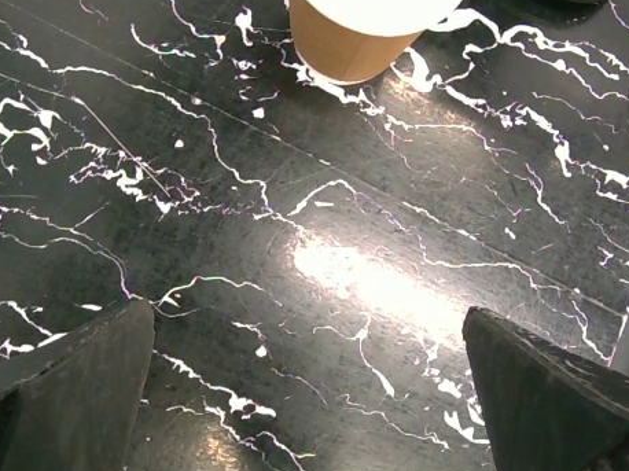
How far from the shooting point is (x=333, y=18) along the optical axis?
0.23m

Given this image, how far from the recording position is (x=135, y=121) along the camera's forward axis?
0.30m

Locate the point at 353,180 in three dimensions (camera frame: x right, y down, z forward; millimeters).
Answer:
(23, -32, 316)

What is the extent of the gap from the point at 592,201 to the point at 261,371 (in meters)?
0.23

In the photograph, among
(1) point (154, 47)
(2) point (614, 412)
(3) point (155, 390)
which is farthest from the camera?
(1) point (154, 47)

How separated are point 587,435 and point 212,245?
0.24 m

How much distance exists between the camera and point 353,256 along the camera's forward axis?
12.24 inches

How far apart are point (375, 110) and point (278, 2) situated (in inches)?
3.43

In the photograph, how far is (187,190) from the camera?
0.30m

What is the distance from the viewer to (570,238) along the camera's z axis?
1.075 feet

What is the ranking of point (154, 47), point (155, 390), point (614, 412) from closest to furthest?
1. point (614, 412)
2. point (155, 390)
3. point (154, 47)

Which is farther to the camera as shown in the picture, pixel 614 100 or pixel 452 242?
pixel 614 100

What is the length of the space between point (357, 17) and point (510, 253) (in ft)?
0.56

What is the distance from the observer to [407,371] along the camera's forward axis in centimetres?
30.7

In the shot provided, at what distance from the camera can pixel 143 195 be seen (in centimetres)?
30.1

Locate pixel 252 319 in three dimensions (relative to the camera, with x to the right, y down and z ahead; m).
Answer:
(-0.035, 0.047, 0.300)

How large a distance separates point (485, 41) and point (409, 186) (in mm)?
106

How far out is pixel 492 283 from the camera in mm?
319

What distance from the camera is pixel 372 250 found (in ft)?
1.02

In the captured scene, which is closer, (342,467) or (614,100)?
(342,467)

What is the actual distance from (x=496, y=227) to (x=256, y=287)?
0.15m

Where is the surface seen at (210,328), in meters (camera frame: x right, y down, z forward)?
(-0.058, 0.052, 0.297)
